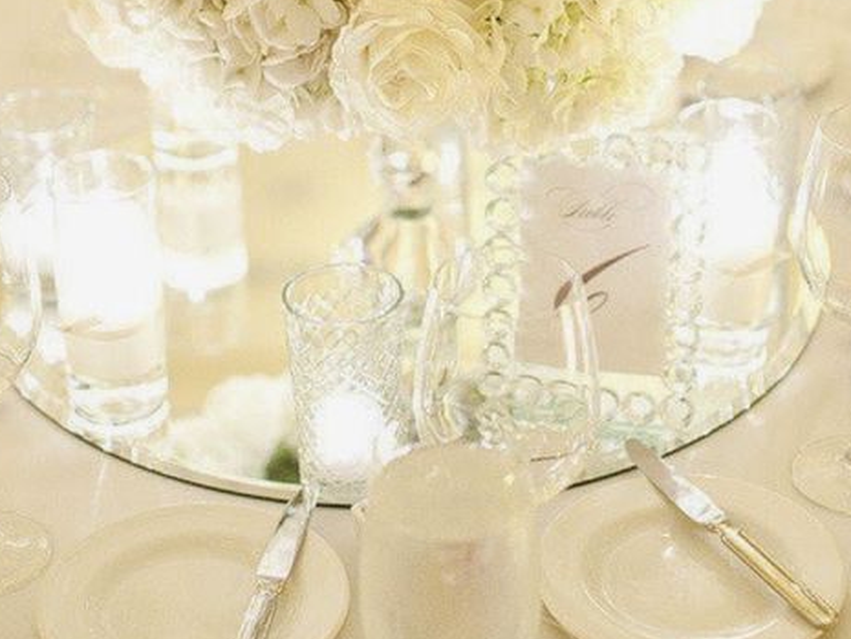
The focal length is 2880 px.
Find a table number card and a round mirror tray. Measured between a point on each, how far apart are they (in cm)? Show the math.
Table number card: at (619, 259), depth: about 162.1 cm
Round mirror tray: at (249, 337), depth: about 174.8 cm
Offset in the image plane: about 22.5 cm
Depth offset = 174.8 - 162.1 = 12.7 cm
Total distance = sqrt(offset in the image plane^2 + depth offset^2) = sqrt(22.5^2 + 12.7^2) = 25.8 cm
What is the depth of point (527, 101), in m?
1.546
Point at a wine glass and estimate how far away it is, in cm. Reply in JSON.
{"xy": [509, 363], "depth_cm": 152.1}
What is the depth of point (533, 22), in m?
1.530
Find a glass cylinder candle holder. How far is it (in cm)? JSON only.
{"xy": [112, 290], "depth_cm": 163.9}
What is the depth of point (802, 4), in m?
2.157
